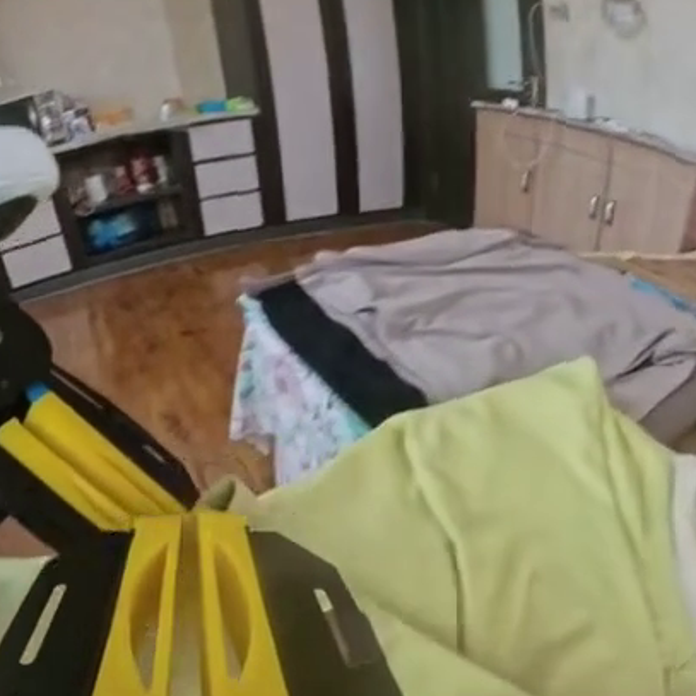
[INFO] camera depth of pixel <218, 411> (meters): 1.55
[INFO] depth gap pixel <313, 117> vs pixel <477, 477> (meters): 2.54
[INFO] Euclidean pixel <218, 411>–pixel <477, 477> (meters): 1.25
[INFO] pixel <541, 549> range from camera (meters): 0.39
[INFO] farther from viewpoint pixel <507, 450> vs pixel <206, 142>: pixel <206, 142>
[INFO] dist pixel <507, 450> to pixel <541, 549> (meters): 0.10
